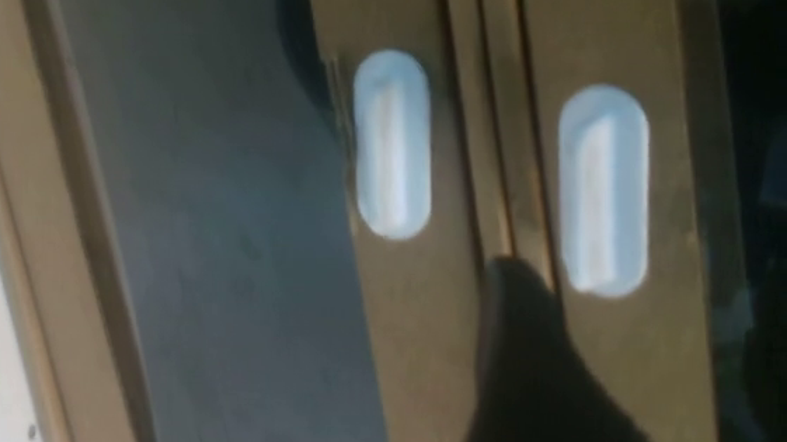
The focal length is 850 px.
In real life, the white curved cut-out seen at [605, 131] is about 3.9 cm long.
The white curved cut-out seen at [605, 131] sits 14.8 cm from the camera.
